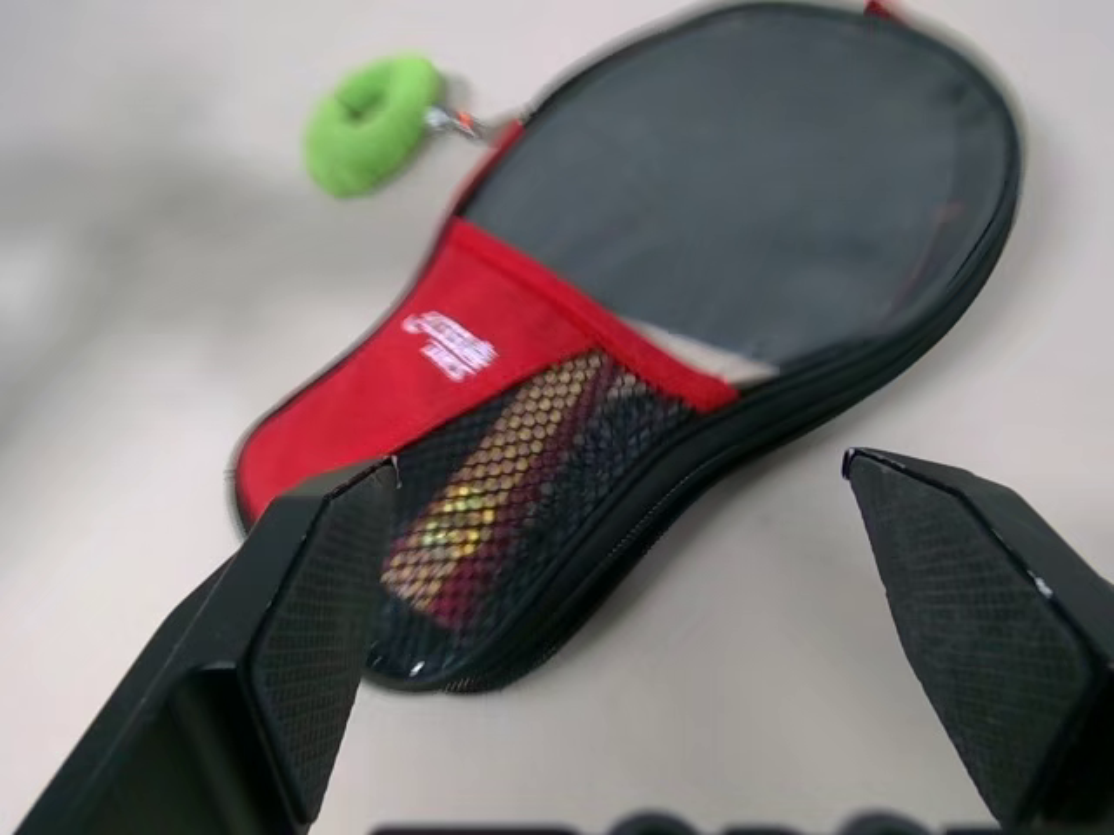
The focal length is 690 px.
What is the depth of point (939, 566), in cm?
8.2
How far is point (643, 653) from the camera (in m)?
0.176
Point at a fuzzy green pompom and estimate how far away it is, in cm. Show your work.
Pixel: (366, 129)
Opposite edges: (315, 180), (430, 65)
Apparent span = sqrt((430 - 315)^2 + (180 - 65)^2) = 163 px
Physical span ≈ 7.4 cm
Distance = focal length * physical span / apparent span = 690 * 7.4 / 163 = 31.3 cm
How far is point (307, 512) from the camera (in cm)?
7.6
